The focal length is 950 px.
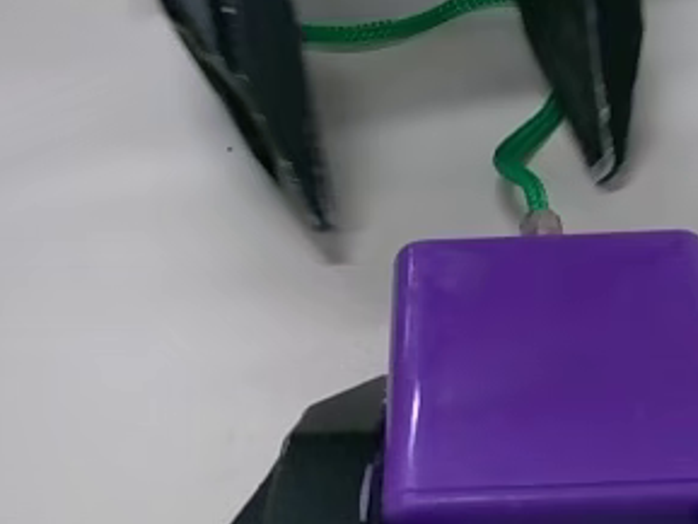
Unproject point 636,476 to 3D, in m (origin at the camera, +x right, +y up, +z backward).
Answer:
(0.021, -0.016, -0.066)

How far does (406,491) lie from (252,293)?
57 millimetres

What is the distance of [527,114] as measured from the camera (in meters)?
0.14

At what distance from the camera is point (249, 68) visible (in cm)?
12.0

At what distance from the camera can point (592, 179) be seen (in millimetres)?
130

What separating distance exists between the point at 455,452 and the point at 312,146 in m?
0.06

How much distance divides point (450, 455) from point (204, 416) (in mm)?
46

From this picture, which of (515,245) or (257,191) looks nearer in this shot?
(515,245)

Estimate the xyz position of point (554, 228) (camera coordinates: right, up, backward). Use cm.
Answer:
(2.4, 0.4, -10.8)

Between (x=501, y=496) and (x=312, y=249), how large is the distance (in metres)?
0.06

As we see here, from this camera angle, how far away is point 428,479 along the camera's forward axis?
7.0 cm

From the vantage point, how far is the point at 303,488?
72 millimetres

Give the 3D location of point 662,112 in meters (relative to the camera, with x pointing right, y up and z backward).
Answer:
(0.047, 0.022, -0.138)

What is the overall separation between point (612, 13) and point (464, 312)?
68 millimetres

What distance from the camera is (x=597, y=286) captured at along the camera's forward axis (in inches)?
3.19

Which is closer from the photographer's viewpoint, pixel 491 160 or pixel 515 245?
pixel 515 245

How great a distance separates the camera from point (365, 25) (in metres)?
0.16

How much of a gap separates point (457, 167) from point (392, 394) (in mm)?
64

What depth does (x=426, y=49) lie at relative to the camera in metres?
0.16

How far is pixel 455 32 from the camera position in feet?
0.52
